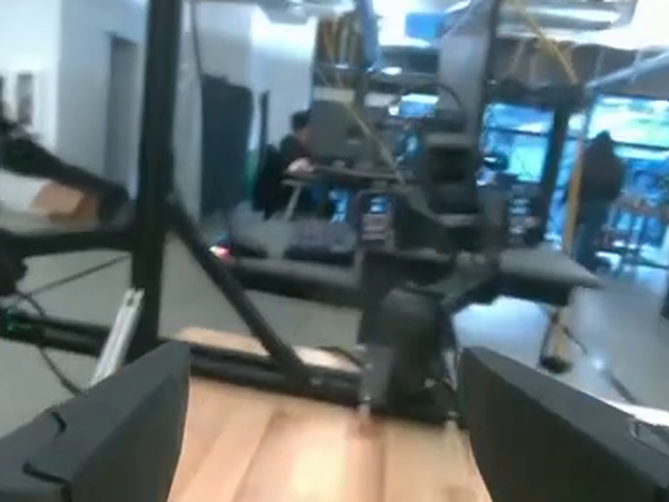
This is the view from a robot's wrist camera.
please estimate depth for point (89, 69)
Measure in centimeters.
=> I'd say 526.3 centimeters.
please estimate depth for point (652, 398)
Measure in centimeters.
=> I'd say 324.6 centimeters.
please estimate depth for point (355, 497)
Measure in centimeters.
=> I'd say 55.1 centimeters.
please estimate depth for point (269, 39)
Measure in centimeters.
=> I'd say 506.9 centimeters.
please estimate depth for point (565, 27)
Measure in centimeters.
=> I'd say 525.0 centimeters.
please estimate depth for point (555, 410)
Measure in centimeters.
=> I'd say 7.8 centimeters.
